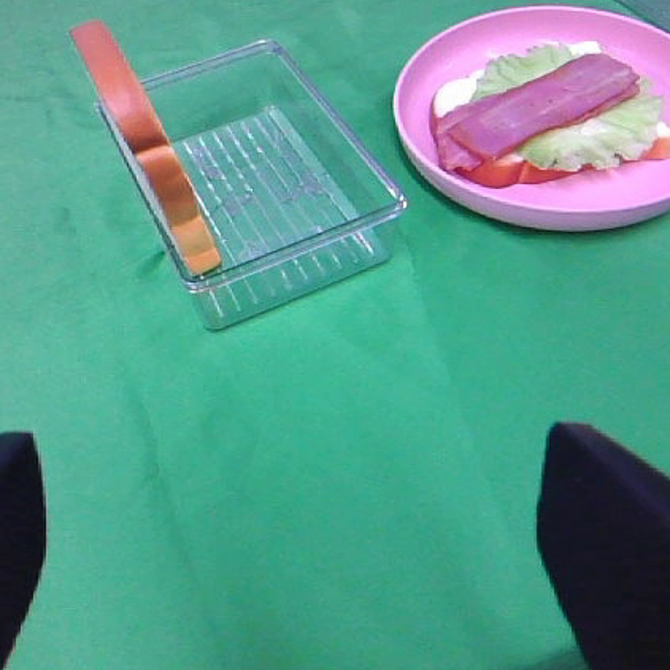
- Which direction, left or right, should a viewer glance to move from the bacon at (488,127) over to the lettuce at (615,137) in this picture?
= right
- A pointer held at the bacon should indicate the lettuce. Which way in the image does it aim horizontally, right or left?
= right
